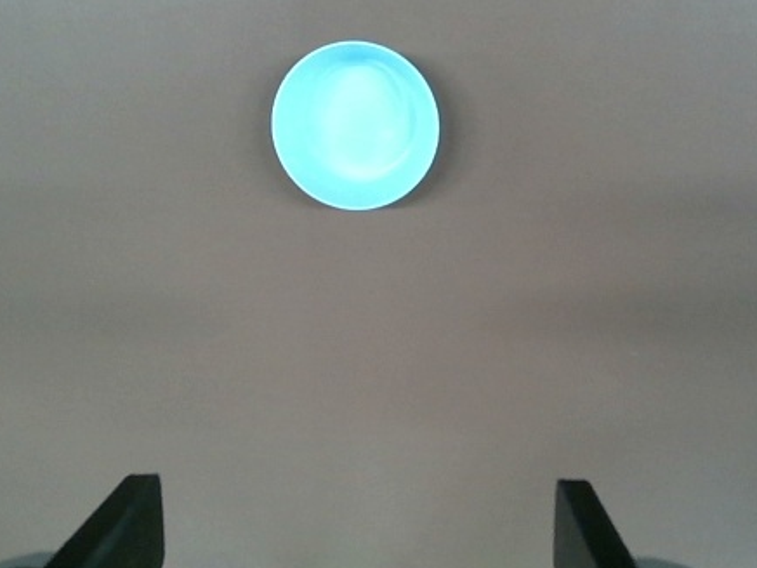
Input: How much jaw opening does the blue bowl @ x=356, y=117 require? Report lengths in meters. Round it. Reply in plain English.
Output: In reality, the blue bowl @ x=356, y=117 is 0.12 m wide.
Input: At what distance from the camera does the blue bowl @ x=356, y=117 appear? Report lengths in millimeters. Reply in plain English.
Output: The estimated depth of the blue bowl @ x=356, y=117 from the camera is 518 mm.
